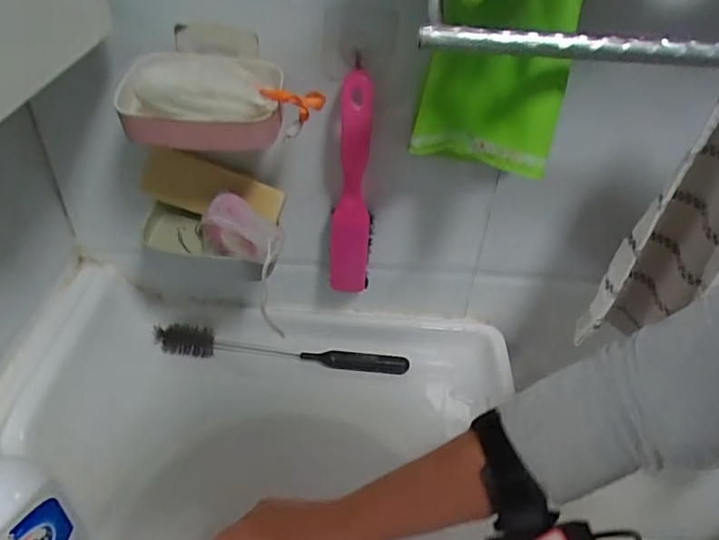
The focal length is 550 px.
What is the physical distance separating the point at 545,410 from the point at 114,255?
19.36 inches

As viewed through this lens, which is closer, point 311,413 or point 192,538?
point 192,538

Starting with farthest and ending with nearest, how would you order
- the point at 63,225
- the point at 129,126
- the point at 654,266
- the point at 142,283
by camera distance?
the point at 142,283
the point at 63,225
the point at 654,266
the point at 129,126

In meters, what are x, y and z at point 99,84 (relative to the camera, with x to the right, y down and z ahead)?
(-0.213, -0.152, 0.448)

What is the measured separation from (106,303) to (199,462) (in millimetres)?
204

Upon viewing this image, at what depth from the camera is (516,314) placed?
2.166ft

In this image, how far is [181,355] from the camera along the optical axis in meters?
0.630

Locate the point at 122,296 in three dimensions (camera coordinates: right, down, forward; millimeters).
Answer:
(-270, 30, 622)

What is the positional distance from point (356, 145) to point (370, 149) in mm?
19

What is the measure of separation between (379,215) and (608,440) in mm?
303

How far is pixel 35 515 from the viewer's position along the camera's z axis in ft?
1.277

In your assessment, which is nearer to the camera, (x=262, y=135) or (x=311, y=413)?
(x=262, y=135)

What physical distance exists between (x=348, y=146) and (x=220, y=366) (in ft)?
0.973

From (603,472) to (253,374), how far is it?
39.0 centimetres

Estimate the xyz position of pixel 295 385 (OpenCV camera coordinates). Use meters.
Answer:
(-0.073, 0.130, 0.620)

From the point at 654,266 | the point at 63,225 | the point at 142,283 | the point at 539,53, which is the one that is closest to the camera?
the point at 539,53

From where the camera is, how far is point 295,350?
0.635m

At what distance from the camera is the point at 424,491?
14.88 inches

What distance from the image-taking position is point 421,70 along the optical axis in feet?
1.326

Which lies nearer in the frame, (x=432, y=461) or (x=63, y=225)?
(x=432, y=461)

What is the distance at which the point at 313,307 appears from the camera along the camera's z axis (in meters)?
0.650

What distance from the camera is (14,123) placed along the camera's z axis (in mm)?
501

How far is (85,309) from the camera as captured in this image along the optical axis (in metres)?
0.591
